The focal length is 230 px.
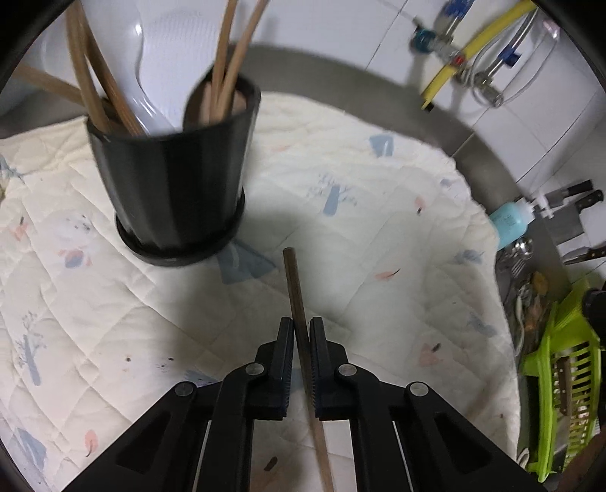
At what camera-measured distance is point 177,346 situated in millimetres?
130

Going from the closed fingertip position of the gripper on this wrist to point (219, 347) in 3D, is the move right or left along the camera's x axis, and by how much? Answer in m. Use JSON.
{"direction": "left", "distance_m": 0.055}

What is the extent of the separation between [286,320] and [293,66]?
0.831 feet

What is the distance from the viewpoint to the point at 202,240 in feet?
0.49

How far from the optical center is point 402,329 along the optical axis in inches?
7.57

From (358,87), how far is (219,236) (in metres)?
0.25

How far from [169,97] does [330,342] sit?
0.545ft

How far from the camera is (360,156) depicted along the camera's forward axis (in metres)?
0.28

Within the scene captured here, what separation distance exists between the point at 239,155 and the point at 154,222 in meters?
0.06

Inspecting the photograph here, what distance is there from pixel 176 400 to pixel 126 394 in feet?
0.30

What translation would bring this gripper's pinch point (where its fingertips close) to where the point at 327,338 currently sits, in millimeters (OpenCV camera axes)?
(18, 22, 37)

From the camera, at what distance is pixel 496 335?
0.787ft

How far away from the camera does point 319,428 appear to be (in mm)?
124

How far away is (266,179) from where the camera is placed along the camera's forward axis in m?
0.22

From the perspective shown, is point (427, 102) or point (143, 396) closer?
point (143, 396)

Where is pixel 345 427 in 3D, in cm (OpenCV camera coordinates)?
(3.1, 12.1, 13.9)

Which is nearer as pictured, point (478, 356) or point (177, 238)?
point (177, 238)

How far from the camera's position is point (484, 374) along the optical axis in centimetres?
20.2

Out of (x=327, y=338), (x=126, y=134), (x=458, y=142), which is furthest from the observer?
(x=458, y=142)

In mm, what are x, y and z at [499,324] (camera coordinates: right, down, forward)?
(298, 95, 252)

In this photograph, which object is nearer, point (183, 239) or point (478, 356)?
point (183, 239)

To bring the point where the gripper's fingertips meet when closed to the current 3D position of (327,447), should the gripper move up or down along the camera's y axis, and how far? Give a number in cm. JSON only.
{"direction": "down", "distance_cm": 9.7}

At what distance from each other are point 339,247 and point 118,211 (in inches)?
6.99

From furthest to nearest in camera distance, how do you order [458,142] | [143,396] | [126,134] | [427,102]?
[458,142] > [427,102] > [143,396] > [126,134]

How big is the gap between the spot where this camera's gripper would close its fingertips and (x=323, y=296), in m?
0.06

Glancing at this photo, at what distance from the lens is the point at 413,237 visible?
25.2 cm

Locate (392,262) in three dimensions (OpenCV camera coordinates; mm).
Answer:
(90, -1, 224)
